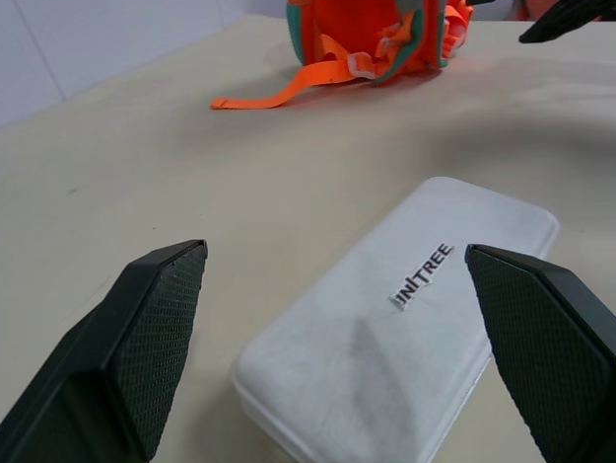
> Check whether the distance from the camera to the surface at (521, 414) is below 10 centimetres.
yes
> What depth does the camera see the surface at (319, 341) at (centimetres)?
Roughly 14.9 centimetres from the viewpoint.
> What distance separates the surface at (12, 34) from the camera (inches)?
Approximately 16.9 inches.
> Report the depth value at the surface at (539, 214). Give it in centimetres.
20.3 centimetres from the camera.
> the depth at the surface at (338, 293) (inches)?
About 6.6 inches from the camera.
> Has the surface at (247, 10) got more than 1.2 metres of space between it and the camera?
no
